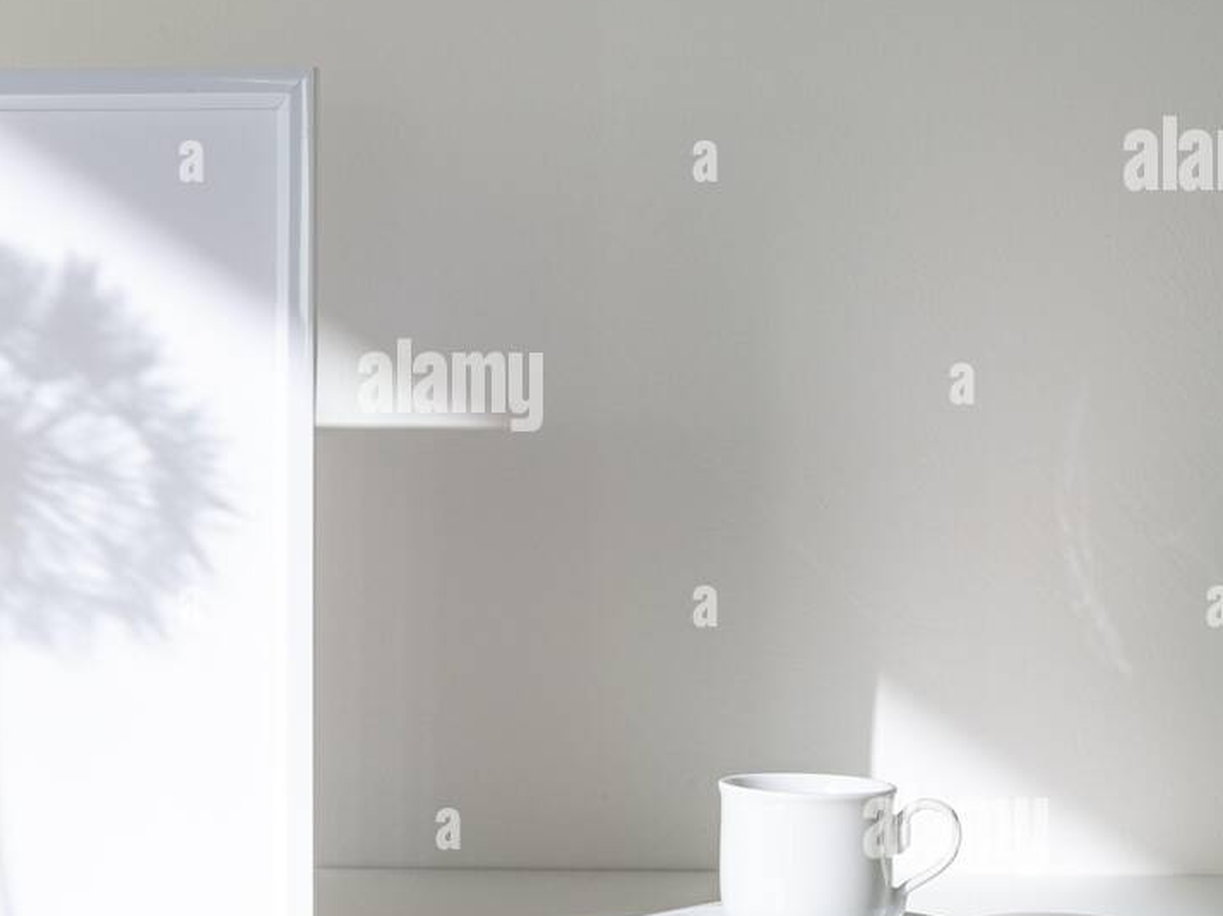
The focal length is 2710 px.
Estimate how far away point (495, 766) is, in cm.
127.8
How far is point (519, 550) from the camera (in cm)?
127.8
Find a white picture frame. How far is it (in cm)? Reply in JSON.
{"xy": [259, 517], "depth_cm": 103.8}
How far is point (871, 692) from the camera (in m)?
1.273
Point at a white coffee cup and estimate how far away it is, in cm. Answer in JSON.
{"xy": [816, 862], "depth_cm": 100.6}
